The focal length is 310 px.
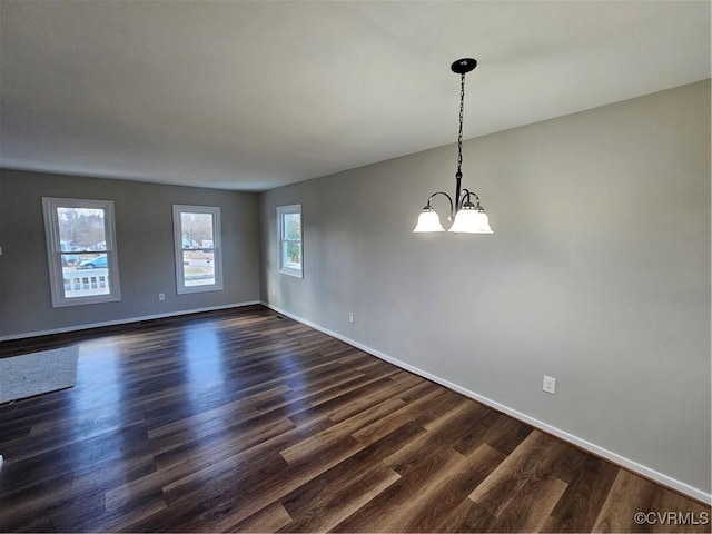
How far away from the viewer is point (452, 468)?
198 cm

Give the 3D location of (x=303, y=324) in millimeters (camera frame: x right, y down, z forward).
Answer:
(-880, 955, 5086)

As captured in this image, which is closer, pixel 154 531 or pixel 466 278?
pixel 154 531

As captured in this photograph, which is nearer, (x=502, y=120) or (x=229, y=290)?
(x=502, y=120)

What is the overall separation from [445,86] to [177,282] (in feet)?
17.9

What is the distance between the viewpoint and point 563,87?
1773 mm

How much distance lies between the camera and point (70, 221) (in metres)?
4.52

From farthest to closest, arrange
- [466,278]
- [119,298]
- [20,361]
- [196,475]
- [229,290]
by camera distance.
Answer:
1. [229,290]
2. [119,298]
3. [20,361]
4. [466,278]
5. [196,475]

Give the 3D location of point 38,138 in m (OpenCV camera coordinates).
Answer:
(-2.80, -1.13, 2.69)

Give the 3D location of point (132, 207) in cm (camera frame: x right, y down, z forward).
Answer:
(-363, -97, 496)

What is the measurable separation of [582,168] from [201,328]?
5.10m

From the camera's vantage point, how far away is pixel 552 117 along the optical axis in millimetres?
2191

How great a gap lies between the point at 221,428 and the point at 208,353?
169 cm

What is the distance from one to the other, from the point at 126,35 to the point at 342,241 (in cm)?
304

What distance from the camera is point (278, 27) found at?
4.17 ft

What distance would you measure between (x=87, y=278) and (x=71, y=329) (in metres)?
0.79

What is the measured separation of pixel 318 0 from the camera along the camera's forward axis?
113cm

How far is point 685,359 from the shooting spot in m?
1.79

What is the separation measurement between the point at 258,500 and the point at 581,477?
1.98 meters

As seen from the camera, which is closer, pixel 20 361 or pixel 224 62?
pixel 224 62

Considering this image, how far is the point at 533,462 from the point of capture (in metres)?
2.04

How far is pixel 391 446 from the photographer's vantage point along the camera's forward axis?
86.3 inches

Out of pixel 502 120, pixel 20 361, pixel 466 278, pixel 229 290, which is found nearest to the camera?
pixel 502 120
